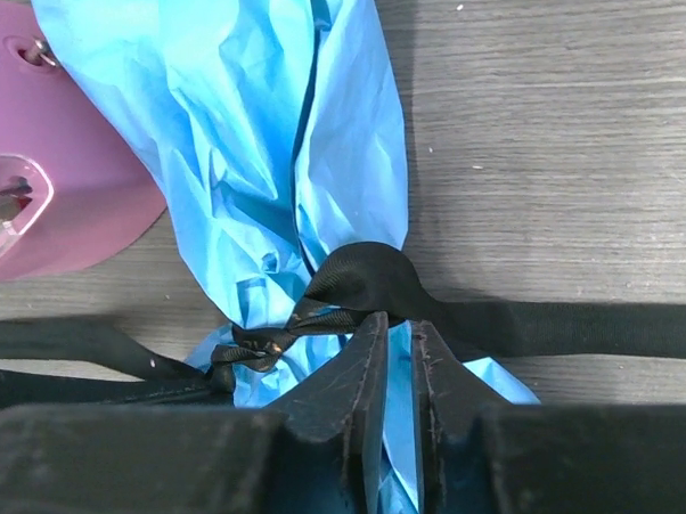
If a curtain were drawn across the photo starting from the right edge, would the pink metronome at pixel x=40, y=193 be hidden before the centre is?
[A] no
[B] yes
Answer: [A]
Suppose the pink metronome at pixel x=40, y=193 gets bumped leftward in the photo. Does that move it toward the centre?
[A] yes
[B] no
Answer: [B]
